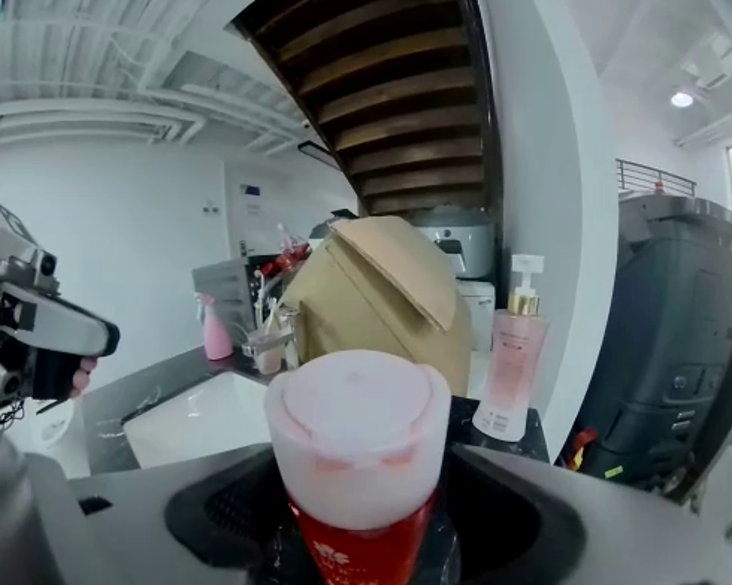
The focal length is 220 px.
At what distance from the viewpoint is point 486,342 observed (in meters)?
0.890

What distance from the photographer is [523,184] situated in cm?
102.9

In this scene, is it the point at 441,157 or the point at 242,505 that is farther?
the point at 441,157

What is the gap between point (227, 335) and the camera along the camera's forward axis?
0.631 meters

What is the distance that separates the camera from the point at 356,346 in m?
0.455

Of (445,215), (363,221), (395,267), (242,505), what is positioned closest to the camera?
(242,505)

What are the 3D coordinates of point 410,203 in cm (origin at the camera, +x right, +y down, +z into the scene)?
(46.2, -95.5, 234.5)

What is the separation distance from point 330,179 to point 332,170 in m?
0.174

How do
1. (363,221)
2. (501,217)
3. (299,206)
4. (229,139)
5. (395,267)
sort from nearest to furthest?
1. (395,267)
2. (363,221)
3. (501,217)
4. (229,139)
5. (299,206)

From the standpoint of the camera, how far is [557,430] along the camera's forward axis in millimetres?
445

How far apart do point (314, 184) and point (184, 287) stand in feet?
8.154

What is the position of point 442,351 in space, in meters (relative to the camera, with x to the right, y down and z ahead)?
(0.162, 0.121, 0.443)

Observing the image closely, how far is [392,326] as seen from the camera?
40.1 cm

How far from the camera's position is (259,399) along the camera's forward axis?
46.8 centimetres

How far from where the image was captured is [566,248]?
486mm

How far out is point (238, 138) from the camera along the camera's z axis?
2327 mm

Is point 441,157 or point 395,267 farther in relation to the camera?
point 441,157

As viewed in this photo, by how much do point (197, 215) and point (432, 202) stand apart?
95.48 inches

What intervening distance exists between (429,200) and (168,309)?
2.808m

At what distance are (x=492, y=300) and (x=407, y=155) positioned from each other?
1.593 m

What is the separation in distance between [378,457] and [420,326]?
0.383 m

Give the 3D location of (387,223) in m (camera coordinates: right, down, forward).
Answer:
(0.054, -0.176, 0.563)

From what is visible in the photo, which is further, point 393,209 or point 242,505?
point 393,209
